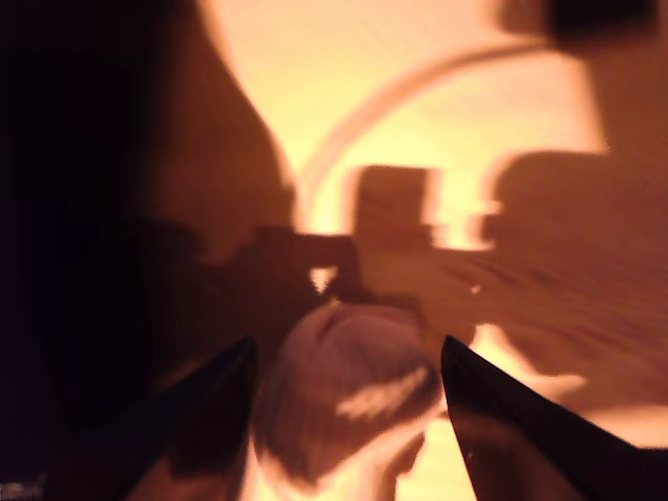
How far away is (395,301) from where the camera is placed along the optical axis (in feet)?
0.564

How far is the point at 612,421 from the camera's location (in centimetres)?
15.7

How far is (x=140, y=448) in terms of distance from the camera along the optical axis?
0.248ft

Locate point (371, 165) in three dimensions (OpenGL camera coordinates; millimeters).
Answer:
(11, 31, -168)

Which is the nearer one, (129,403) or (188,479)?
(188,479)

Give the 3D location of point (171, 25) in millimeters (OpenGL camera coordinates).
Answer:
(-64, 86, -180)

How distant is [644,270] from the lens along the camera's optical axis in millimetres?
148

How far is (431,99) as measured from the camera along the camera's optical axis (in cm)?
15.9

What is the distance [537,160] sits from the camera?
152mm

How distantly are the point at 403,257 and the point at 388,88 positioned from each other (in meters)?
0.059

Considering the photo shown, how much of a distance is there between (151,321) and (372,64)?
5.37 inches

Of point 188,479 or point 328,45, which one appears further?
point 328,45

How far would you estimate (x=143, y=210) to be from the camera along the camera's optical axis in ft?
0.628

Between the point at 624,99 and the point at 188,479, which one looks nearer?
the point at 188,479

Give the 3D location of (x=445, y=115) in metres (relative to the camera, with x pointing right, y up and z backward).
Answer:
(0.035, 0.046, -0.158)

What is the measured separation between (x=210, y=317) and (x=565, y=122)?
0.148 metres

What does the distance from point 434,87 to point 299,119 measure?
0.049m

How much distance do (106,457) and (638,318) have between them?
15.3 centimetres

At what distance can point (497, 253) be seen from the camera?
0.160 m

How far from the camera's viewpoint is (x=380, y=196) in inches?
6.62
